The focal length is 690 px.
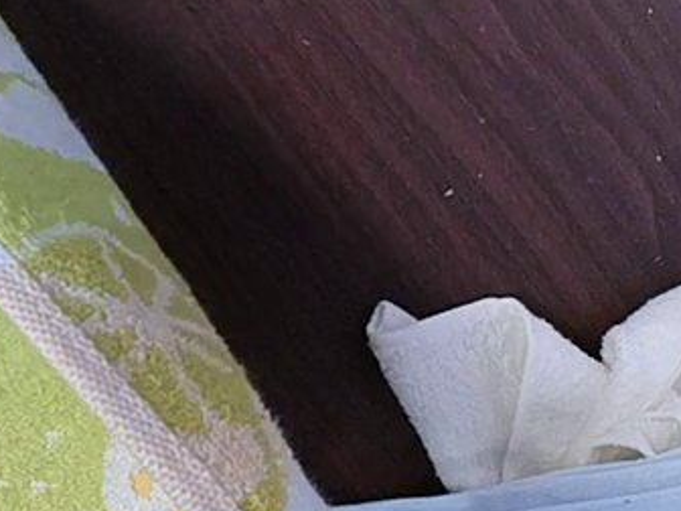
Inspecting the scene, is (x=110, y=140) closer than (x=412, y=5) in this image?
Yes

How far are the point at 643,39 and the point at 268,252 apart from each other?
6.68 inches

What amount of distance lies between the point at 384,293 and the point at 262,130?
6.3cm

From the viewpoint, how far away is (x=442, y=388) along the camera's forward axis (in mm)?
202

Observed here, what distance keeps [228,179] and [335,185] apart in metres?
0.03

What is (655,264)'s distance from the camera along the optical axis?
240 millimetres

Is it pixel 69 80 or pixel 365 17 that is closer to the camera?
pixel 69 80

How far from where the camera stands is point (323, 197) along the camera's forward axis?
0.21 meters

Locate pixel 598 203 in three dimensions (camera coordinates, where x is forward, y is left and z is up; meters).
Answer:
(0.235, -0.093, 0.017)

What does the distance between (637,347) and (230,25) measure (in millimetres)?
166

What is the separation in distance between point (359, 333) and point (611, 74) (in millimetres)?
136

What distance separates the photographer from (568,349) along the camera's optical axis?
0.21 meters

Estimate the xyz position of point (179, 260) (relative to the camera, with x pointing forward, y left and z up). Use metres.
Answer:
(0.200, 0.048, -0.002)

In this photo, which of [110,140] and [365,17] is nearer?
[110,140]

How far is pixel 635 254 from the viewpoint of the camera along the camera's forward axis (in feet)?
0.78

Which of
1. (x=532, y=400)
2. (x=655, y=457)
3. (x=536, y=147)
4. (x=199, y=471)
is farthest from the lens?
(x=536, y=147)

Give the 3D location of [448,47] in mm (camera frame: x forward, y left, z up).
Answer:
(225, -38, 69)

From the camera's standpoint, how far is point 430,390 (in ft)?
0.66

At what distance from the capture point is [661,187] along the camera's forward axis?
0.796 feet

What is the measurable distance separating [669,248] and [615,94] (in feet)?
0.20

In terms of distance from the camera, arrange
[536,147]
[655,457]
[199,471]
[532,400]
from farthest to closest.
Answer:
[536,147] > [532,400] > [655,457] > [199,471]

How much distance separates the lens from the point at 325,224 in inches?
8.30

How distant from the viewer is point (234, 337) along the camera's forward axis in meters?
0.20
